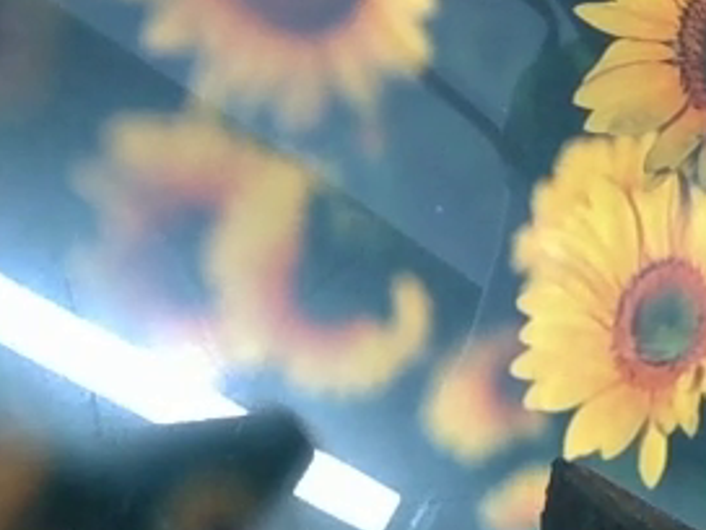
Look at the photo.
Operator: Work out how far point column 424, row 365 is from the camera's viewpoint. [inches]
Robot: About 7 inches
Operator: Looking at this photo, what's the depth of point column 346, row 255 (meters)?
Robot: About 0.18 meters
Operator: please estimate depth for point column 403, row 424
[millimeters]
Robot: About 186 millimeters
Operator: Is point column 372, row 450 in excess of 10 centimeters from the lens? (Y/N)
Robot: Y
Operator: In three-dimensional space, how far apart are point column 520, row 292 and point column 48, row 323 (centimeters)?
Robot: About 8 centimeters
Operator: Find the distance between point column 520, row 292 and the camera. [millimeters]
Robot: About 198 millimeters
